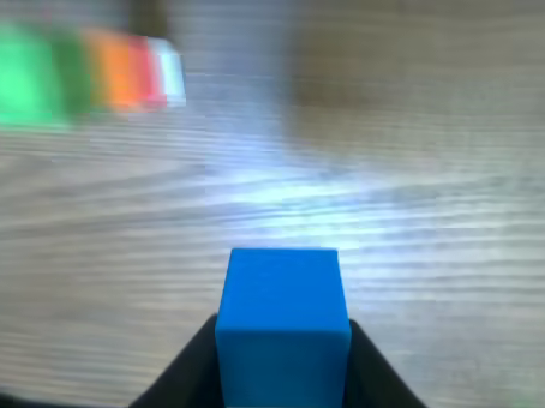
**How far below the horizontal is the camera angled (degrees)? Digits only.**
66

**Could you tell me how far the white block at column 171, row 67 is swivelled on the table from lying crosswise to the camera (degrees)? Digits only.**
77

